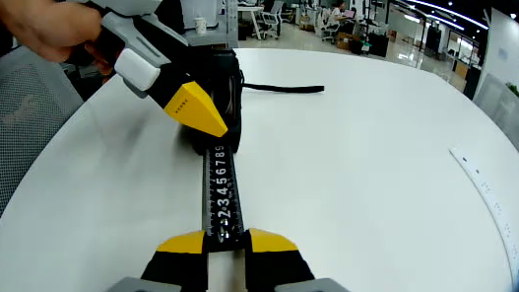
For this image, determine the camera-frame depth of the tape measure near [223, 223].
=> approx. 12.2cm
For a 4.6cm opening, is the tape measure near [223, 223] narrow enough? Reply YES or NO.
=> YES
